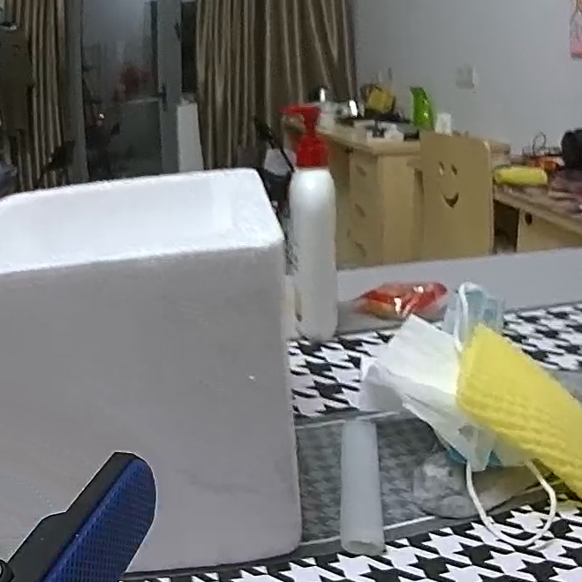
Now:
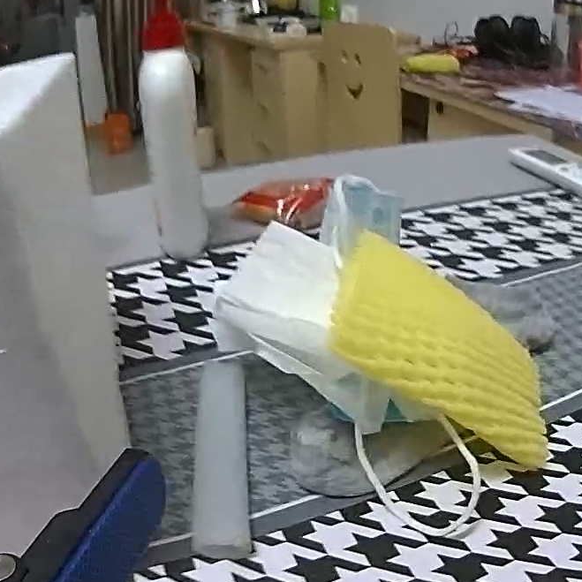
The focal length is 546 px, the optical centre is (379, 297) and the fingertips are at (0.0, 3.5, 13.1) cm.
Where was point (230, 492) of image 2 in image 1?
[369, 510]
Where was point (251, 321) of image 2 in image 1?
[398, 384]
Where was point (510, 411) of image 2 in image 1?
[581, 459]
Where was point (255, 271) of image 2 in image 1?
[396, 351]
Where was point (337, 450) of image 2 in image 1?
[452, 483]
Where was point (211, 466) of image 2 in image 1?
[353, 492]
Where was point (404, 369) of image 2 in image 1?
[507, 422]
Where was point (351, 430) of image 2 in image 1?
[463, 469]
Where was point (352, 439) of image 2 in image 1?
[464, 475]
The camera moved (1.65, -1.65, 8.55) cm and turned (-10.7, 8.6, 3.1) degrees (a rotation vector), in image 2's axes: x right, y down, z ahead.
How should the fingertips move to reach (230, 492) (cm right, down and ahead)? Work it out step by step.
Match in image 1: (369, 510)
Lens distortion: significant, but it mostly cancels in the depth
With the camera's turn undone = (369, 510) rotated by (10.7, -8.6, -3.1) degrees = (297, 403)
Parallax in y = 403 - 492 = -89 px
Pixels from centre = 403 - 297 = 106 px
Depth = (focal length * move down - pixels from centre * move ahead) / parallax = (546 * (-1.65) - 106 * 8.55) / (-89) = (-900.9 - 906.3) / (-89) = -1807.2 / (-89) = 20.3 cm
Right of the camera ≈ -6.0 cm
Down from the camera ≈ 7.8 cm
Offset = (right, down, depth) - fingertips = (-6.0, 7.8, 20.3) - (0.0, 3.5, 13.1) = (-6.0, 4.3, 7.2) cm
Would closing now pinch that exact spot? no
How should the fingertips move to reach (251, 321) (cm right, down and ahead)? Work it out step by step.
Match in image 1: (398, 384)
Lens distortion: small
With the camera's turn undone = (398, 384) rotated by (10.7, -8.6, -3.1) degrees = (318, 282)
Parallax in x = 318 - 251 = 67 px
Pixels from centre = 318 - 379 = -61 px
Depth = (focal length * move right - pixels from centre * move ahead) / parallax = (546 * 1.65 - (-61) * 8.55) / 67 = (900.9 - (-521.55)) / 67 = 1422.45 / 67 = 21.2 cm
Right of the camera = (x - centre x) * depth / focal length = (251 - 379) * 21.2 / 546 = -5.0 cm
Down from the camera = (y - centre y) * depth / focal length = (321 - 297) * 21.2 / 546 = 0.9 cm
Offset = (right, down, depth) - fingertips = (-5.0, 0.9, 21.2) - (0.0, 3.5, 13.1) = (-5.0, -2.6, 8.1) cm
Would closing now pinch that exact spot? no
